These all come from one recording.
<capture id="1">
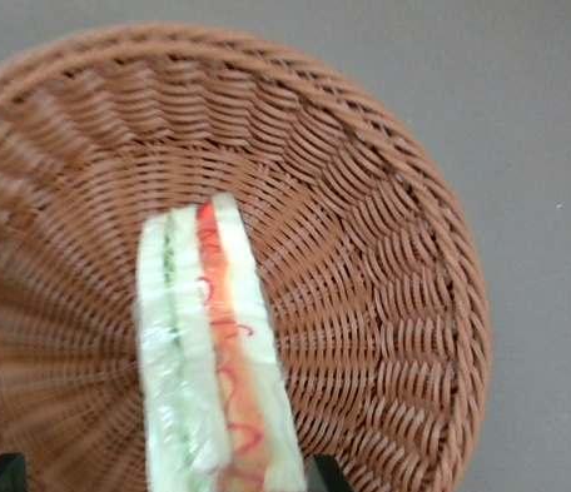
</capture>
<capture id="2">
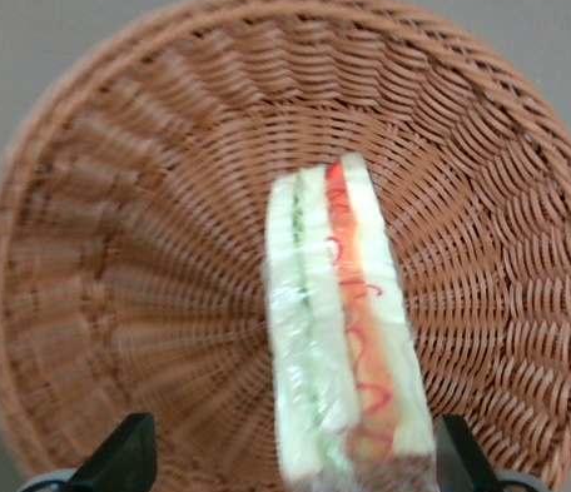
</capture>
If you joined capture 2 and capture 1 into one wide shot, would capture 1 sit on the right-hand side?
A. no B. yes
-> B.
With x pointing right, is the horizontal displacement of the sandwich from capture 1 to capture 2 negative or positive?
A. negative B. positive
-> B.
